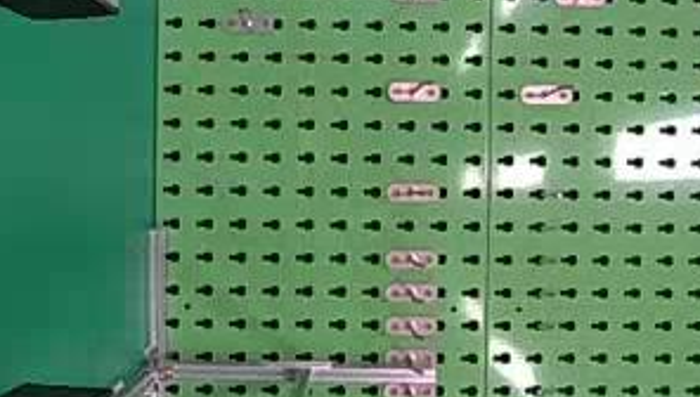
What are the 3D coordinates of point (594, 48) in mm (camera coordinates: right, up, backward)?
(370, 226, -759)

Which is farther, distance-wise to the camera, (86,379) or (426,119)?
(426,119)

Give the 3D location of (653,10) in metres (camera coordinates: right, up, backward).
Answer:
(0.460, 0.285, -0.758)

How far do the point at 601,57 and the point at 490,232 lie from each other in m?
0.313

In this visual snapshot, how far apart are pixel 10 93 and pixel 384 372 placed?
0.574m

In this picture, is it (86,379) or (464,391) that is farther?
(464,391)

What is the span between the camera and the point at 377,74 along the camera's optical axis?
0.762 metres

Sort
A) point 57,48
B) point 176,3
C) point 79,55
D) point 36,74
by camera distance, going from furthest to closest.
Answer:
point 176,3
point 79,55
point 57,48
point 36,74

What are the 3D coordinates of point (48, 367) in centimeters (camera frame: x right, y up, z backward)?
(-30.4, -17.1, -51.8)

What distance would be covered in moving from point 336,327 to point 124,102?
43.6 centimetres

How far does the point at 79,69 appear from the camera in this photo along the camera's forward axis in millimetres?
554

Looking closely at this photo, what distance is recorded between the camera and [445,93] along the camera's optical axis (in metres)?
0.772

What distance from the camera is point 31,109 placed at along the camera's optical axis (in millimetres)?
478

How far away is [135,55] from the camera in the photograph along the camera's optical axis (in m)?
0.686

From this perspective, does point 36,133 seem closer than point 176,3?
Yes

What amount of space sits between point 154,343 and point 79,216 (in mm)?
268

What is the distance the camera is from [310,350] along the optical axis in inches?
30.17

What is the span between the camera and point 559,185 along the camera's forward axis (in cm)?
76.3

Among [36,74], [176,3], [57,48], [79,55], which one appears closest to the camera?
[36,74]

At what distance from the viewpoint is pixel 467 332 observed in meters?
0.765

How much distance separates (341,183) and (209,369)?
1.102ft

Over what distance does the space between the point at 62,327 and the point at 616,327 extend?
746 millimetres

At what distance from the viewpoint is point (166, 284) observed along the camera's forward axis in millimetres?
765
